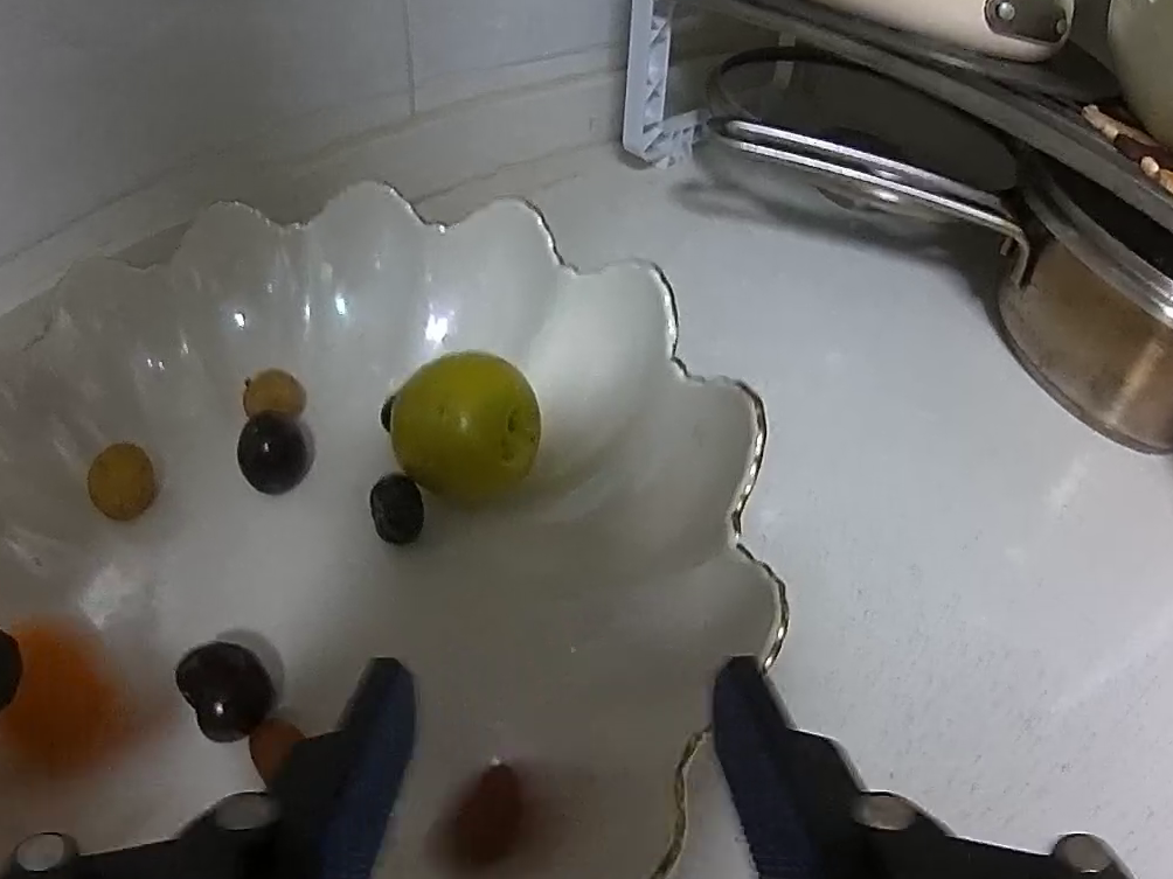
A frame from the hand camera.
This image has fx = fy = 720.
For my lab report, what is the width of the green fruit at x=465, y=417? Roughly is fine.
The width across the green fruit at x=465, y=417 works out to 5 cm.
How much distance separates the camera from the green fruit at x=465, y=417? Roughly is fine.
The green fruit at x=465, y=417 is at a depth of 21 cm.
